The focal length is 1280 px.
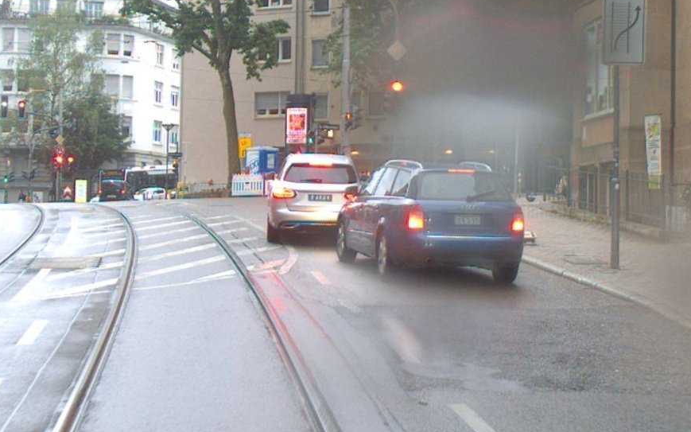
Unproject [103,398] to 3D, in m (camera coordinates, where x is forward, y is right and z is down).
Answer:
(7.99, -1.49, 1.07)

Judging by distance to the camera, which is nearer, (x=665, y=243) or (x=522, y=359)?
(x=522, y=359)

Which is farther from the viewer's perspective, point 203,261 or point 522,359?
point 203,261

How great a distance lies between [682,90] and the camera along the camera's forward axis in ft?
89.3

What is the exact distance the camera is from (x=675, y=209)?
27.0m

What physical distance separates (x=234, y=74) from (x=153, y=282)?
60.7 meters

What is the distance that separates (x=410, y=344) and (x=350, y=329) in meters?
0.95

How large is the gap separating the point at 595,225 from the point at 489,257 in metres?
11.5

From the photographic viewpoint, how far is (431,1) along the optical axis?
55.3m

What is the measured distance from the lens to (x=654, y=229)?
2401 centimetres

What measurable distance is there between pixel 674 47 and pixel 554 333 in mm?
17422

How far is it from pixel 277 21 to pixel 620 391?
57.3m

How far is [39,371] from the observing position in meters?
9.03

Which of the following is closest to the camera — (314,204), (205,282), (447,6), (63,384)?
(63,384)

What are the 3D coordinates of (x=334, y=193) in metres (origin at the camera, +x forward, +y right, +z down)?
(21.38, -0.18, -0.35)

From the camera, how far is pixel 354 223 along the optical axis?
17.9m

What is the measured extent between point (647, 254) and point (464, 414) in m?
12.8

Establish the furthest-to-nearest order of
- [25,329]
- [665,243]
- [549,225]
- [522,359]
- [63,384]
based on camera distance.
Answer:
1. [549,225]
2. [665,243]
3. [25,329]
4. [522,359]
5. [63,384]

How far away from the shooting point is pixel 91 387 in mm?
8523

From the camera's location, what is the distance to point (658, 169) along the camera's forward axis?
26.6 metres

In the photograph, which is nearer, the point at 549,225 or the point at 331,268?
the point at 331,268

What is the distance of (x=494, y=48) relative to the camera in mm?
59207

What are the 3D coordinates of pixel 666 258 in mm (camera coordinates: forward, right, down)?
(19133, 4795, 608)
